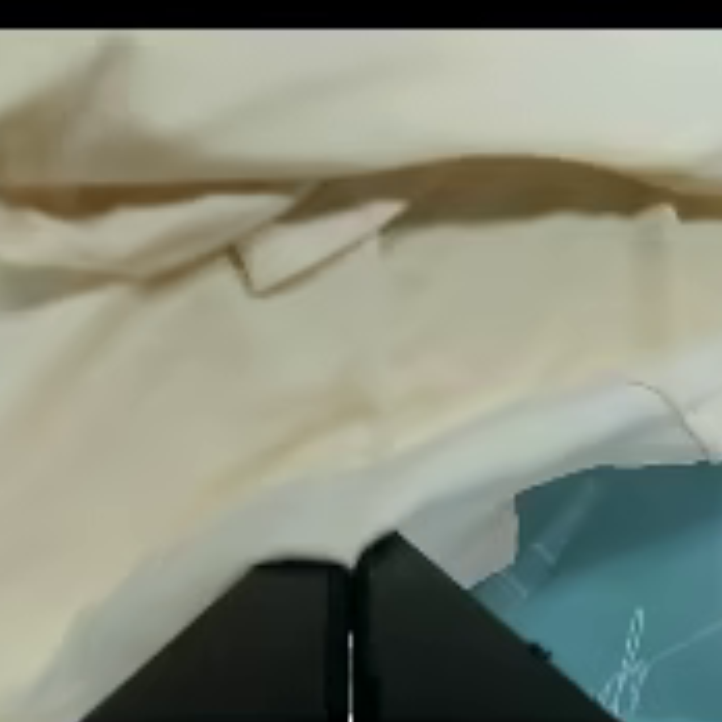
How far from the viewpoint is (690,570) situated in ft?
1.426

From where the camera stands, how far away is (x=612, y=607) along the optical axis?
1.320ft

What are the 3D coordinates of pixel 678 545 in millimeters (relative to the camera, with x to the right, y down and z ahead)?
(137, 80, 428)

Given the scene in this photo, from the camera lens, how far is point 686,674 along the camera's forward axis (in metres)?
0.440

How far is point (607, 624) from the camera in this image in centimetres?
40.1

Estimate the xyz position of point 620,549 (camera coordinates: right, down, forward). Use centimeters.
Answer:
(10.5, 7.7, 40.3)

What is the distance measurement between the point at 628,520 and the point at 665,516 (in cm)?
2.5

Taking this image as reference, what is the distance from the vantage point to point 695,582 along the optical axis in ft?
1.438

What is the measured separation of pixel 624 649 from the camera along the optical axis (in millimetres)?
410

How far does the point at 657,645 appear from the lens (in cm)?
42.4

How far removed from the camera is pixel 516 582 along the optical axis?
0.367 metres

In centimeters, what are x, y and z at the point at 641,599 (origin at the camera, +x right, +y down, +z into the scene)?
(11.7, 10.0, 41.4)

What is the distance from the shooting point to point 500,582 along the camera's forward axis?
1.186 ft
